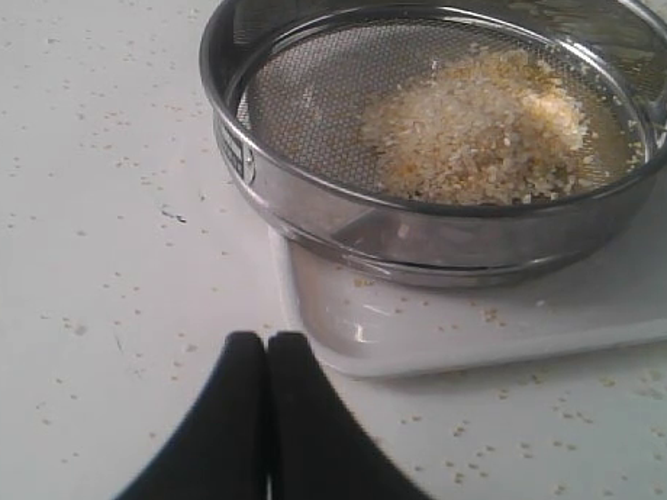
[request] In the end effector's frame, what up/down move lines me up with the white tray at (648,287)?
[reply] The up/down offset of the white tray at (648,287) from the tool axis, in the end effector's frame, is 0.062 m down.
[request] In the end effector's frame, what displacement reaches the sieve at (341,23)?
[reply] Head 0.046 m to the right, 0.021 m up and 0.304 m forward.
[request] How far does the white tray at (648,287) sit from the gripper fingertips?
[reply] About 0.224 m.
